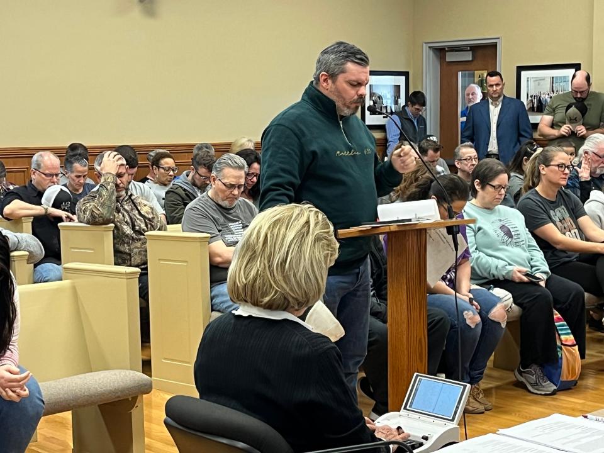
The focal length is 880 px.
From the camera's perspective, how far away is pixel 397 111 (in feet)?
35.9

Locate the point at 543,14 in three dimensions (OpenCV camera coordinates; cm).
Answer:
(274, -241, 997)

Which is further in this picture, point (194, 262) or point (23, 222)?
point (23, 222)

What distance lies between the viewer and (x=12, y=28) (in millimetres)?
7863

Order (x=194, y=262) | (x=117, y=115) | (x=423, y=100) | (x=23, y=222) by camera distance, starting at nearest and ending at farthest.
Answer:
(x=194, y=262), (x=23, y=222), (x=117, y=115), (x=423, y=100)

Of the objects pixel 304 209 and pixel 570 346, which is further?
pixel 570 346

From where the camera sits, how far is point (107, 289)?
3684mm

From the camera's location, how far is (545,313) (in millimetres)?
4559

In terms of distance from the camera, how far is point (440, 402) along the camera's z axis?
2.95 meters

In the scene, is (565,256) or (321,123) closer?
(321,123)

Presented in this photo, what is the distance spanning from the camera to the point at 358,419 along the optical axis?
6.16ft

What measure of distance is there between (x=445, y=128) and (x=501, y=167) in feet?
22.6

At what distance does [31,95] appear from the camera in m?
8.03

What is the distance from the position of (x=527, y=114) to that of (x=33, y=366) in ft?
23.7

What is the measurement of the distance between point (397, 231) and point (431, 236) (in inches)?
8.5

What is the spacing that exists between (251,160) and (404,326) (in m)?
2.94

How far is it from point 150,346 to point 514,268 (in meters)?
2.10

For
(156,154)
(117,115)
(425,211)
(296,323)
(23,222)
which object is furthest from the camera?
(117,115)

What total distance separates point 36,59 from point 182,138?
1.74 metres

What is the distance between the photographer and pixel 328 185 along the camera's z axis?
300 centimetres

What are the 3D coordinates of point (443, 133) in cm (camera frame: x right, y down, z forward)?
(183, -121, 1134)

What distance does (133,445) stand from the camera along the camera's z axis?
11.3 ft

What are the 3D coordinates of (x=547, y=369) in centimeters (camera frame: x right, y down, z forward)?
(127, 74, 454)
